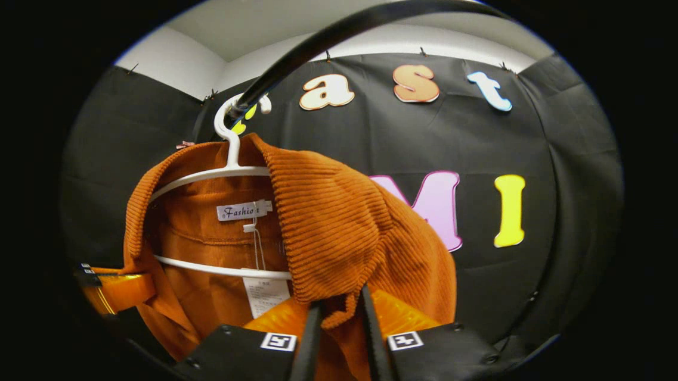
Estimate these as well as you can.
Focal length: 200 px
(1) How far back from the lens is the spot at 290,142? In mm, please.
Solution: 708 millimetres
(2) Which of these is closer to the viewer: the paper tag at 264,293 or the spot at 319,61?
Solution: The paper tag at 264,293
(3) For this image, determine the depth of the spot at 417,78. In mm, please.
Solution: 661 millimetres
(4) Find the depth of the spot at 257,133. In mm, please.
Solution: 753 millimetres
